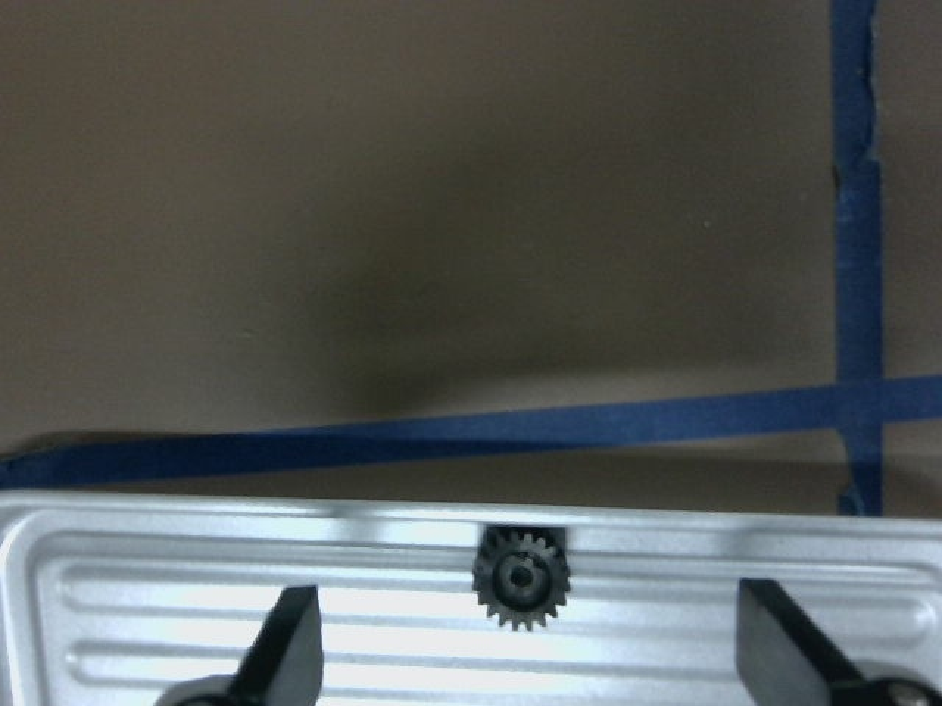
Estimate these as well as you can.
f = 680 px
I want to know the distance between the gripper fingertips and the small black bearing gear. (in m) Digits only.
0.013
